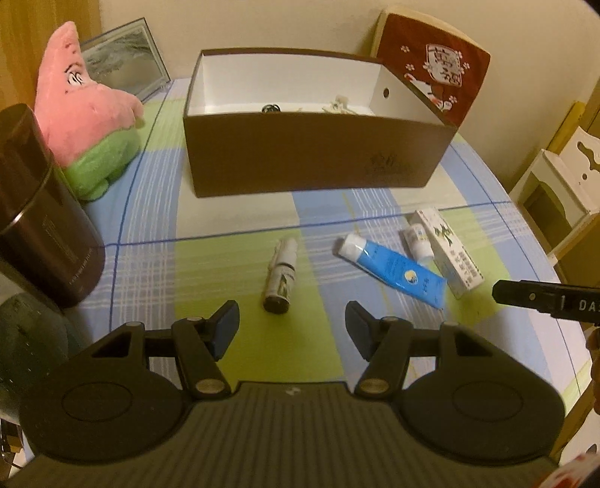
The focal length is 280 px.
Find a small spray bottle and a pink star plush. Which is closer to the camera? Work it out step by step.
Small spray bottle: pixel (280, 276), depth ≈ 26.5 cm
Pink star plush: pixel (88, 120), depth ≈ 23.6 cm
Compare the depths: 23.6 < 26.5
Closer to the camera: pink star plush
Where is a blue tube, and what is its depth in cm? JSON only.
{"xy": [394, 270], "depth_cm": 29.2}
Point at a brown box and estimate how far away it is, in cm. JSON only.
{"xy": [311, 154], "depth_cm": 31.3}
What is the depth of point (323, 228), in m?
0.335
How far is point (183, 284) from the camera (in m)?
0.270
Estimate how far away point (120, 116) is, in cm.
27.7
